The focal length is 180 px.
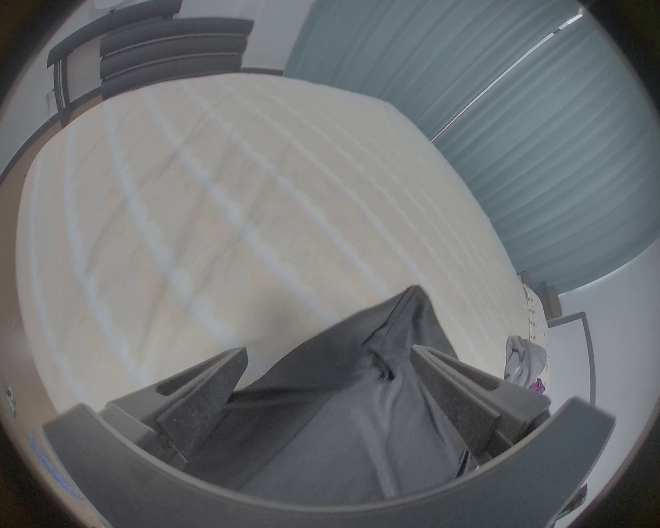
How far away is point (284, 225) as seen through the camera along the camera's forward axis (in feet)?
0.594

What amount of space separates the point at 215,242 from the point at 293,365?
0.125 metres

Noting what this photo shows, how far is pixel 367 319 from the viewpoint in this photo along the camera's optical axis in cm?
18.0

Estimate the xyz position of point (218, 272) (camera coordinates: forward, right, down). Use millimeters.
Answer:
(136, -94, 7)

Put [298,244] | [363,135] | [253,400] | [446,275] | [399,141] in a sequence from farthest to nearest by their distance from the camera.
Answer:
[399,141] → [363,135] → [446,275] → [298,244] → [253,400]

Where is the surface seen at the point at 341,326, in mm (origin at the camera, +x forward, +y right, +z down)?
(164, 11, 59)

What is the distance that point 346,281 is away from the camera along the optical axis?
191 mm

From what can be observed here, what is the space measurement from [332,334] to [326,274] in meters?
0.060

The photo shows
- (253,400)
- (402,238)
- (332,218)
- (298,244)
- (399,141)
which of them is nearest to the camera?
(253,400)

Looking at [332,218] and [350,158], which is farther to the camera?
[350,158]

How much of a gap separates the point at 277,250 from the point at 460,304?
338mm

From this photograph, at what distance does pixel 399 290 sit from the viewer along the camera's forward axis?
0.222 metres

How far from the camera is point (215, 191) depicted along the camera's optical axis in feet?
0.515

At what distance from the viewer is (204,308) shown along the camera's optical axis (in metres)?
0.121

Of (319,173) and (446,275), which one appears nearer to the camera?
(319,173)

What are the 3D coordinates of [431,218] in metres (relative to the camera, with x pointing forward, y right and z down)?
(0.351, 0.224, -0.099)

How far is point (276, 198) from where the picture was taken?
0.188 m

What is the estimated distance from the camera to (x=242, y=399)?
4.11 inches

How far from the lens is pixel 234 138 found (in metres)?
0.193

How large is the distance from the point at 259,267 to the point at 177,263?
0.236 feet

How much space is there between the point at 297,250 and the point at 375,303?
10.4cm

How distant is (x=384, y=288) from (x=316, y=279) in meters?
0.088
